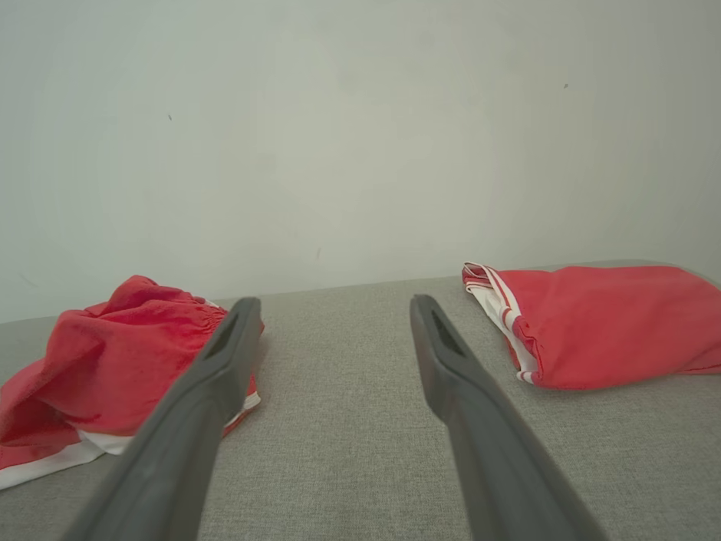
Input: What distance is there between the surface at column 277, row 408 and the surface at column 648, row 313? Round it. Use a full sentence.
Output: The real-world distance between the surface at column 277, row 408 and the surface at column 648, row 313 is approximately 30 cm.
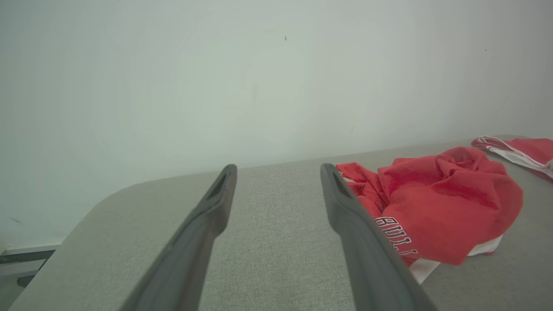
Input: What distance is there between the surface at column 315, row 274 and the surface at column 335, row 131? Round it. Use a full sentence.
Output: The real-world distance between the surface at column 315, row 274 and the surface at column 335, row 131 is approximately 46 cm.
